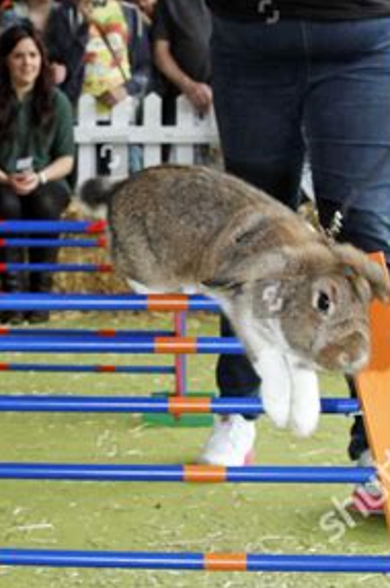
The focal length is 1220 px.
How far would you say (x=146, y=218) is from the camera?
2.68m

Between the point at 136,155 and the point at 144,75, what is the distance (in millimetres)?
480

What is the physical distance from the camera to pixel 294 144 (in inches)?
98.2

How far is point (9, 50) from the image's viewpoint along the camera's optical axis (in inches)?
209

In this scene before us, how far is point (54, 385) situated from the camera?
4234 mm

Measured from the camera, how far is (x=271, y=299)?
80.3 inches

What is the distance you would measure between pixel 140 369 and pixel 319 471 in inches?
46.2

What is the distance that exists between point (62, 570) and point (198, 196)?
79 cm

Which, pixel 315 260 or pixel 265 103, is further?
pixel 265 103

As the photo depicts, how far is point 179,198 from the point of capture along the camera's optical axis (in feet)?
8.32

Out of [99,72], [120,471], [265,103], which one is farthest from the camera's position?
[99,72]

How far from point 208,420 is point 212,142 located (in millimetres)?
2543

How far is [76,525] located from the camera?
2.72m

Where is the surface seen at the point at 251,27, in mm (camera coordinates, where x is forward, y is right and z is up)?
(2353, 111, 518)

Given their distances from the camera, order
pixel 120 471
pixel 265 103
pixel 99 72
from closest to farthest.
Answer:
pixel 120 471, pixel 265 103, pixel 99 72

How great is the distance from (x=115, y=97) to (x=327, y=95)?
12.2 feet

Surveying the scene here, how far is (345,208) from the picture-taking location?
243 cm

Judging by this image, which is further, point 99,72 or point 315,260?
point 99,72

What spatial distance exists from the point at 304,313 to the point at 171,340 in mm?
278

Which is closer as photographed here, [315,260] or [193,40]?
[315,260]

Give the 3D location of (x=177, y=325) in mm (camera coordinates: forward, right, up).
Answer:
(3500, -51, -88)

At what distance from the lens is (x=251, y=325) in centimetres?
209

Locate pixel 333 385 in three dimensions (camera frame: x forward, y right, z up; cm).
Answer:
(309, 34, -22)
